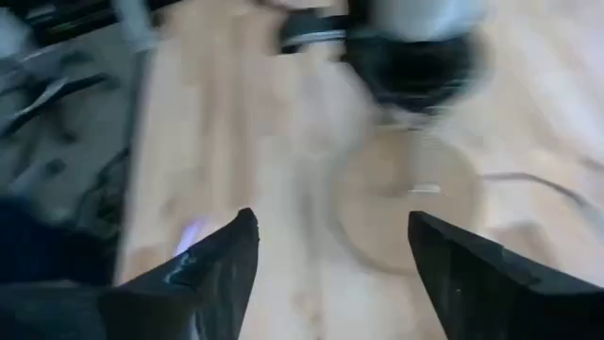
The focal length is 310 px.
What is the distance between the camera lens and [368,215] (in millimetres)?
321

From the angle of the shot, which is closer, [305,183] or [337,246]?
[337,246]

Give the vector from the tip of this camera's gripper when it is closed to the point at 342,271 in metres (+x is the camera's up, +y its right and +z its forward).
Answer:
(-0.081, 0.023, 0.194)

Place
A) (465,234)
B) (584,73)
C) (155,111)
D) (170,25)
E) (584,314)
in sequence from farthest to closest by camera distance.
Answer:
(170,25) → (155,111) → (584,73) → (465,234) → (584,314)

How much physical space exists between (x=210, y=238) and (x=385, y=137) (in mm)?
303

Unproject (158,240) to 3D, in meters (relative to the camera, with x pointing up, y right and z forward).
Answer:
(-0.083, -0.181, 0.366)

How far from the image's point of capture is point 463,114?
1.131 feet

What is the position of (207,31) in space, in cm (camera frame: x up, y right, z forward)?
(24.0, -17.3, 52.0)

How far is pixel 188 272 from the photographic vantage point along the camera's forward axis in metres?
0.063

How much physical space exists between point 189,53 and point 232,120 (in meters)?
0.179

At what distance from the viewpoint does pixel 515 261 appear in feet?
0.225

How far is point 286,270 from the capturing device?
316 millimetres

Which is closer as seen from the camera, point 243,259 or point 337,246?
point 243,259

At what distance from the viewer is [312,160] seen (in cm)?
36.5

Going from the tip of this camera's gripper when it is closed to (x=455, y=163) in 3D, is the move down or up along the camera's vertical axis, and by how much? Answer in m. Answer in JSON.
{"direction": "up", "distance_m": 0.027}

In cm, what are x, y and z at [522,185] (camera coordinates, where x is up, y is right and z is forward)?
(-1.4, 21.1, 29.9)

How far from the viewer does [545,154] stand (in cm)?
30.6

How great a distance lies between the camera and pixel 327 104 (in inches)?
15.53

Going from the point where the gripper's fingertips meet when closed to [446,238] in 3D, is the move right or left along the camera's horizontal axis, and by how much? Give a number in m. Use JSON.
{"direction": "right", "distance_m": 0.027}

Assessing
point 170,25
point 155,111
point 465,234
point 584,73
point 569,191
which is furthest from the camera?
point 170,25

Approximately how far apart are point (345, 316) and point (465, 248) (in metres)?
0.240

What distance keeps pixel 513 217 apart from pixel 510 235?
0.061ft

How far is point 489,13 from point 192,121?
427 mm

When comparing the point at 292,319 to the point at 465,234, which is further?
the point at 292,319

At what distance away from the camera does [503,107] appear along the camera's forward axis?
1.107ft

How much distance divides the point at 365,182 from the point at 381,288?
110mm

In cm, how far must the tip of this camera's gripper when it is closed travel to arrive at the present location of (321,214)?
22.6
